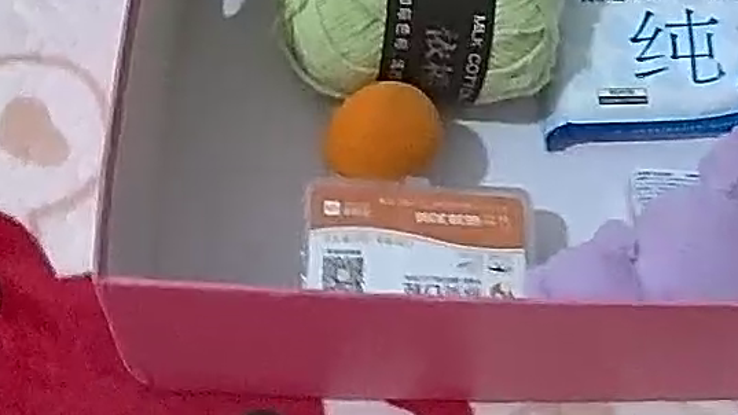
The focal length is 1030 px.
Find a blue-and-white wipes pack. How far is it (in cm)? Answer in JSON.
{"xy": [676, 69], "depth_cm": 43.9}
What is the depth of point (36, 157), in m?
0.380
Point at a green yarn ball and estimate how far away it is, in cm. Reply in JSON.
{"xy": [422, 4], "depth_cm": 37.7}
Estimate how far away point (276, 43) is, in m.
0.427
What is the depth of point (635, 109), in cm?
42.7
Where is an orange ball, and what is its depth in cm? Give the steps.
Location: (384, 131)
Edge pixels: (325, 131), (444, 131)
Apparent span = 444 − 325 = 119 px
Real span ≈ 4.5 cm
Depth = focal length × real span ÷ apparent span = 1030 × 4.5 ÷ 119 = 38.9 cm
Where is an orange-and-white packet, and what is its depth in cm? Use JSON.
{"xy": [415, 238], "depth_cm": 36.6}
